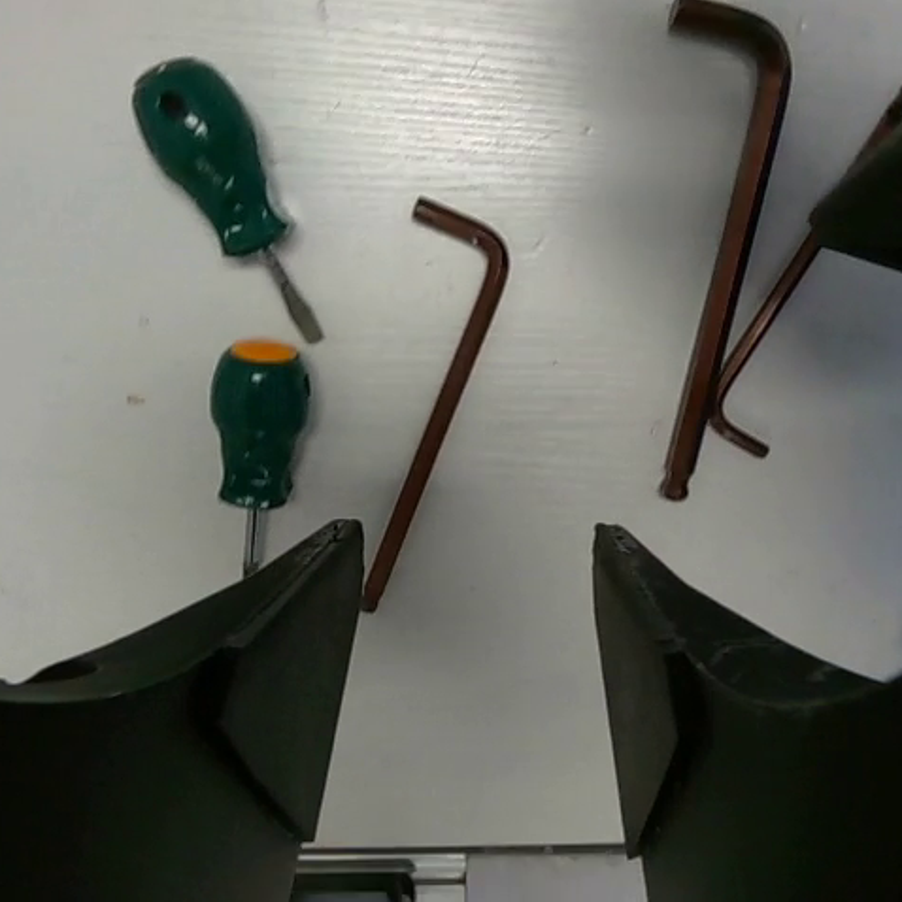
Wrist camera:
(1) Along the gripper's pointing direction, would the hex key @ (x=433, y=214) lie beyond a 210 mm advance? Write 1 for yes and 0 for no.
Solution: 0
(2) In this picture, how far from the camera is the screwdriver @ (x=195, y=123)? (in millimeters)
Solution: 226 mm.
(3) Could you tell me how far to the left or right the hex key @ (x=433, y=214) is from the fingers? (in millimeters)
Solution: 20 mm left.
